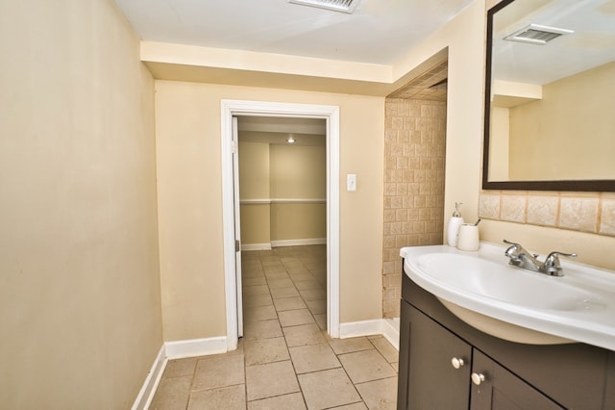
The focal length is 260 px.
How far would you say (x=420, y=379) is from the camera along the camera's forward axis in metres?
1.10

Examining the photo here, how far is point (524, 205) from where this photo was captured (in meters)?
1.07

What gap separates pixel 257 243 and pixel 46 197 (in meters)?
4.73

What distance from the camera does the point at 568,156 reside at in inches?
36.3

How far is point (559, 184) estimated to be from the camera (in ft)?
3.06

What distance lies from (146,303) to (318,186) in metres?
4.54

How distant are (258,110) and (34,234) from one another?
1562 mm

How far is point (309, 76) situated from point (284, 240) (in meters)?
4.35

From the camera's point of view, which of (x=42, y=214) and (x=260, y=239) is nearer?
(x=42, y=214)

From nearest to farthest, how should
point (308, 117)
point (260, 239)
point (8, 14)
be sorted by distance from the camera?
1. point (8, 14)
2. point (308, 117)
3. point (260, 239)

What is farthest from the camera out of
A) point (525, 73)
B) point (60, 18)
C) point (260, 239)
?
point (260, 239)

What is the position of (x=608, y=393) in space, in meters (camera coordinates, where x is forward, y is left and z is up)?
(0.54, -0.63, -0.39)

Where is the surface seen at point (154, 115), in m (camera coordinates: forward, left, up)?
(1.85, 1.09, 0.63)

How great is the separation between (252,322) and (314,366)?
33.8 inches

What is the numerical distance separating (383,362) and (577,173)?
1713 millimetres

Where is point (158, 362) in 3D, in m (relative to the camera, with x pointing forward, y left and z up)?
(1.82, 1.05, -1.10)

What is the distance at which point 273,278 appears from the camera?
377 cm

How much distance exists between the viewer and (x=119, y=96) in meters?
1.33

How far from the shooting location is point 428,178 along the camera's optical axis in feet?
7.79

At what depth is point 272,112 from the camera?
2051 mm

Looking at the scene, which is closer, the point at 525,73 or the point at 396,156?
the point at 525,73

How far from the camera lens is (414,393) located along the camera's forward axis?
1.13 meters

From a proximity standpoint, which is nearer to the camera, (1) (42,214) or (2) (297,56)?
(1) (42,214)
